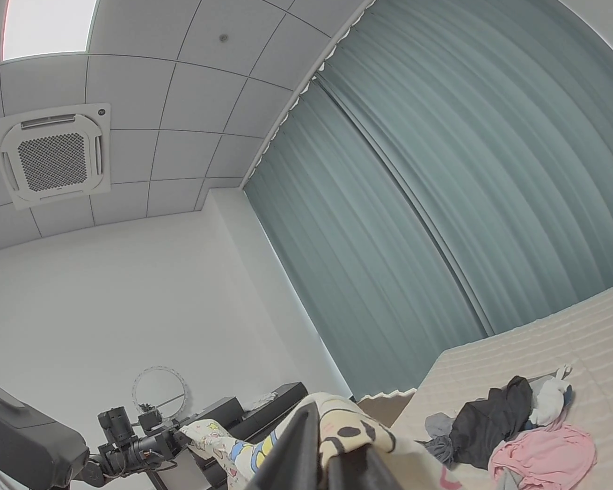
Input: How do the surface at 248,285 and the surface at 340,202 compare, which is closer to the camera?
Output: The surface at 340,202
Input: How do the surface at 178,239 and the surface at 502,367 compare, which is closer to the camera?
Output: The surface at 502,367
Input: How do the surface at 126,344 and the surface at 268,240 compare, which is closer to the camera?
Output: The surface at 126,344
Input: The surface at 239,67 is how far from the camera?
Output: 1.71 metres
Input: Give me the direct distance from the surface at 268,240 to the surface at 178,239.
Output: 1.07 metres
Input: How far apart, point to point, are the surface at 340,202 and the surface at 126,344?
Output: 2.34 metres
